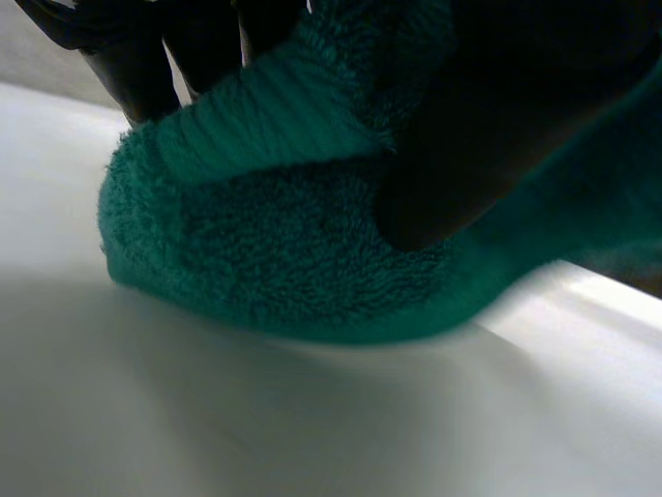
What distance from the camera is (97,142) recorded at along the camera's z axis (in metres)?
0.324

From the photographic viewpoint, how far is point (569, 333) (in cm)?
22.6

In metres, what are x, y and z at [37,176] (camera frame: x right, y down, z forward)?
(-0.149, -0.038, 0.204)

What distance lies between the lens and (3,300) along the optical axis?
0.108m

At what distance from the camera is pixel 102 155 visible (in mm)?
289

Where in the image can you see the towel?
[279,258]

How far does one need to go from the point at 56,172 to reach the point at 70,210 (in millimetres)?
62

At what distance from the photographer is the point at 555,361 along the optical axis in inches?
7.20

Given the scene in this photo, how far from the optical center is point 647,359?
22.2 cm

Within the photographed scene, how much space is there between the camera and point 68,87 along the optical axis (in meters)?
0.554

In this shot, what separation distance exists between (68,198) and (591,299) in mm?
348

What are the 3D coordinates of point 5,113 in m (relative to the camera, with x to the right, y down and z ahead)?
(-0.261, -0.111, 0.322)

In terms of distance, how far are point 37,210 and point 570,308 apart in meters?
0.306

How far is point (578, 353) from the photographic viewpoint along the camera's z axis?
0.201m
